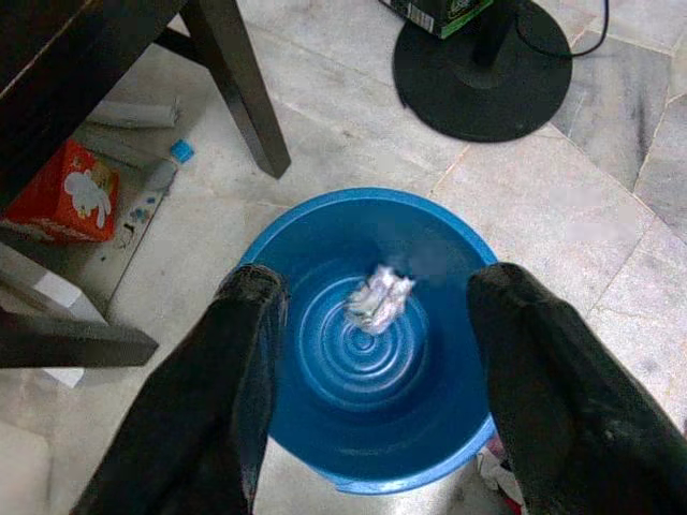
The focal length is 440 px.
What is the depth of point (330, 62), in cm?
74.1
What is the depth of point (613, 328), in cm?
63.3
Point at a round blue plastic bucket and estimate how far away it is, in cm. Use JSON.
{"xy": [370, 355], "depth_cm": 63.0}
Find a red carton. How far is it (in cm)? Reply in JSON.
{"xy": [70, 194], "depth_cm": 56.8}
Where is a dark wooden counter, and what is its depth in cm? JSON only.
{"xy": [231, 74], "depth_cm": 44.6}
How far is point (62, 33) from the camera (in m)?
0.26
